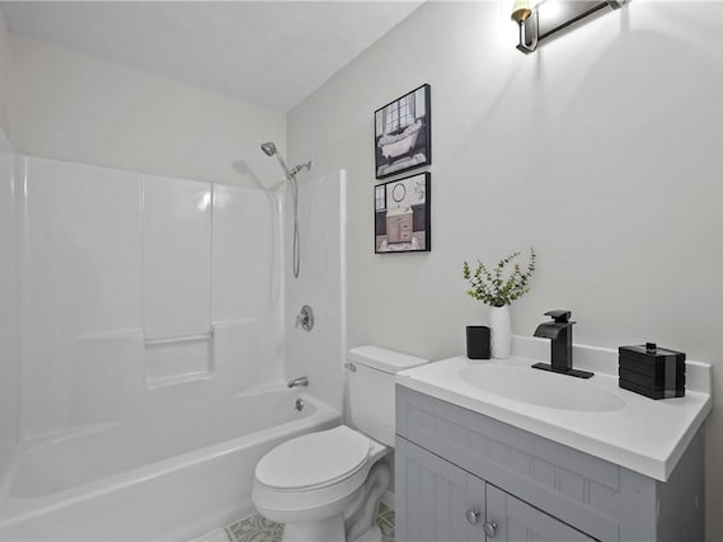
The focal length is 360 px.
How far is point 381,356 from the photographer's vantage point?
68.7 inches

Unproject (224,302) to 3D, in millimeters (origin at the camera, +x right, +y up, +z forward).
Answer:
(-948, -220, 2512)

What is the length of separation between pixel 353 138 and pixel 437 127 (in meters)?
0.63

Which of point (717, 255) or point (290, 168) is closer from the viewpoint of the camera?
point (717, 255)

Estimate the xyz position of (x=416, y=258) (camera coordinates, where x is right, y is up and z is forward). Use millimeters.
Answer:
(267, 62, 1740)

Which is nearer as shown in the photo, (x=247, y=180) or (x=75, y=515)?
(x=75, y=515)

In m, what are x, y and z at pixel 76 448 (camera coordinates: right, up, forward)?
(-1.50, -0.94, 1.92)

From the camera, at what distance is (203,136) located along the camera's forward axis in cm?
252

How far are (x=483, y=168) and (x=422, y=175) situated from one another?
303 millimetres

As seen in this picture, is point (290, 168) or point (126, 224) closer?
point (126, 224)

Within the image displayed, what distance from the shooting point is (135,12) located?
1.76m

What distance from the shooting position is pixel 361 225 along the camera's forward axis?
2055 mm

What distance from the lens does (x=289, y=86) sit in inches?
96.5

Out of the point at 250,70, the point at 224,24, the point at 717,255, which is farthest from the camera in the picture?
the point at 250,70

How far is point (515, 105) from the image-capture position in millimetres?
1349

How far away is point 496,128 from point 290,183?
170 centimetres

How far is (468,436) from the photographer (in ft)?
3.24

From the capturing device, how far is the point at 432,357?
1.65m

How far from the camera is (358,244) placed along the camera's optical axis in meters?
2.07

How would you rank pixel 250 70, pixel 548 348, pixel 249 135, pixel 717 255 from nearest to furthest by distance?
pixel 717 255, pixel 548 348, pixel 250 70, pixel 249 135

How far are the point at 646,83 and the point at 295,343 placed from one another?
2.32m

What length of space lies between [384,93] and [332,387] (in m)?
1.71

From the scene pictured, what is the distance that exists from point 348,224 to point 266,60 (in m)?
1.09
